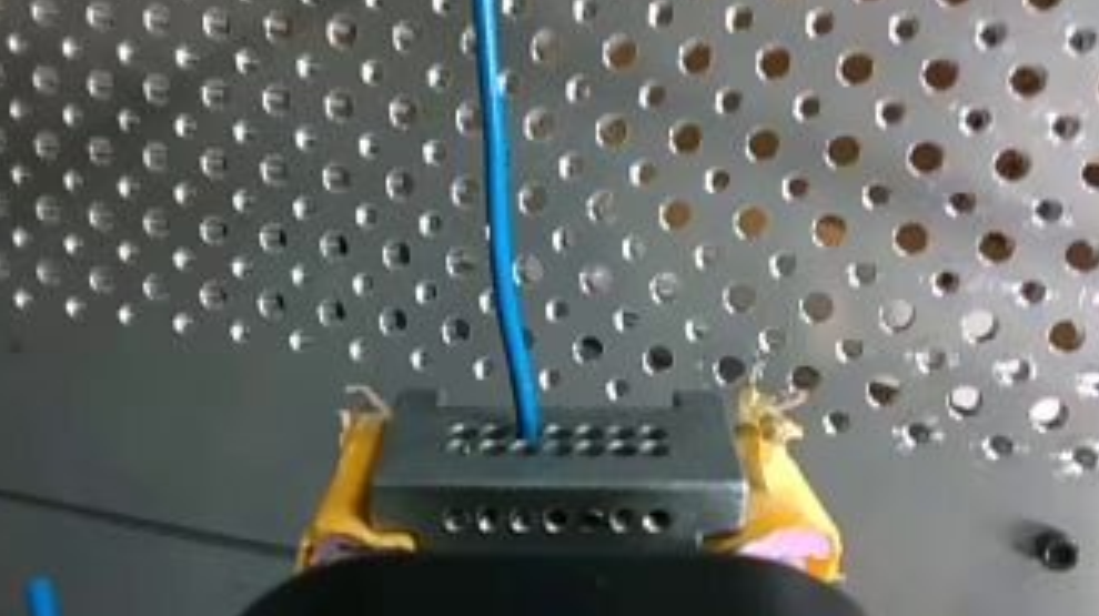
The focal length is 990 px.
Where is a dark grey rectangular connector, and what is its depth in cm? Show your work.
Position in the image: (627, 481)
Opposite edges: (377, 469), (740, 469)
Apparent span = 740 - 377 = 363 px
True span ~ 4.3 cm
Distance from the camera = focal length * true span / apparent span = 990 * 4.3 / 363 = 11.7 cm
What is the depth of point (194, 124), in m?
0.301
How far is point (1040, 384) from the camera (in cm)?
25.3
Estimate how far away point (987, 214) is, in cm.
24.9
